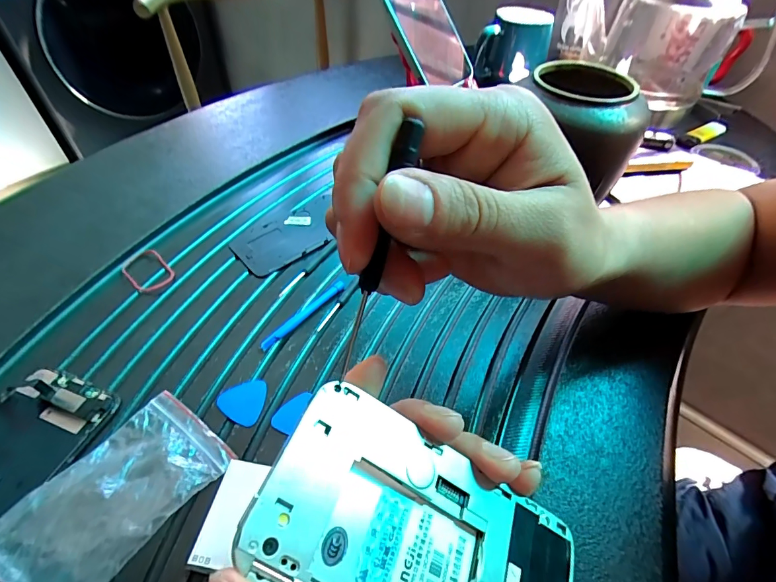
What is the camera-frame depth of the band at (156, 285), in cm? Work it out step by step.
Edges: (137, 255), (163, 288)
True size parallel to the image plane: about 3.6 cm
Size in pixels = sqrt((163 - 137)^2 + (288 - 255)^2) = 42 px
Focal length: about 400 px
Depth = focal length * true size / size in pixels = 400 * 3.6 / 42 = 34.3 cm
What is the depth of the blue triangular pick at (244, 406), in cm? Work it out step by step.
Edges: (216, 402), (264, 402)
True size parallel to the image plane: about 3.2 cm
Size in pixels = 264 - 216 = 48 px
Depth = focal length * true size / size in pixels = 400 * 3.2 / 48 = 26.7 cm
